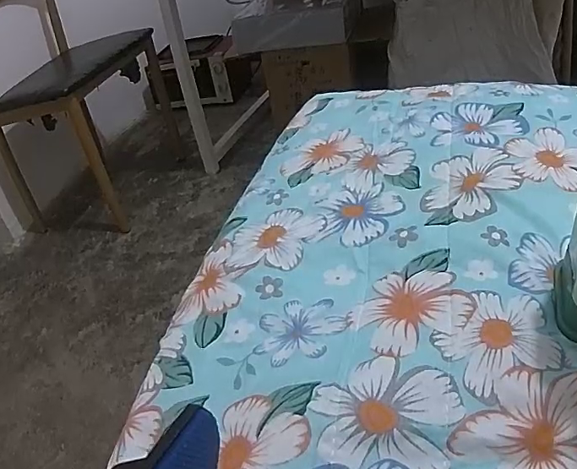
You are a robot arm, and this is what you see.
Operator: Find the real distance, not the image one, between the floral tablecloth at pixel (408, 372) and the wooden chair at pixel (45, 84).
Robot: Going straight from the floral tablecloth at pixel (408, 372) to the wooden chair at pixel (45, 84) covers 1268 mm.
Operator: Which sits in front relative to the camera, the floral tablecloth at pixel (408, 372) or the wooden chair at pixel (45, 84)?
Robot: Of the floral tablecloth at pixel (408, 372) and the wooden chair at pixel (45, 84), the camera is closer to the floral tablecloth.
Operator: Could you estimate how far the point at (247, 90) is from the camera?
Robot: Measured from the camera, the point at (247, 90) is 1887 mm away.
Operator: Figure out whether the point at (106, 52) or the point at (258, 406) is nearer the camera.
Robot: Of the point at (258, 406) and the point at (106, 52), nearest the camera position is the point at (258, 406).
